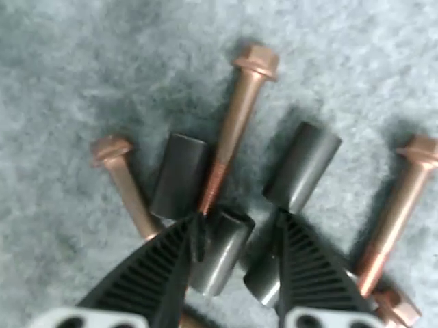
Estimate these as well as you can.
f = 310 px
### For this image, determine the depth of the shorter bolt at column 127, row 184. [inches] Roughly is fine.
5in

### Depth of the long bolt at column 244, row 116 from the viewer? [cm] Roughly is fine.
11cm

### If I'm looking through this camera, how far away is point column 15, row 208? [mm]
134mm

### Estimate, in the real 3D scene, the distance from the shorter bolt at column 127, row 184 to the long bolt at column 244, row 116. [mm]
53mm

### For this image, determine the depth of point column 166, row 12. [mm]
120mm

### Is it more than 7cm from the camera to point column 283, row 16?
Yes

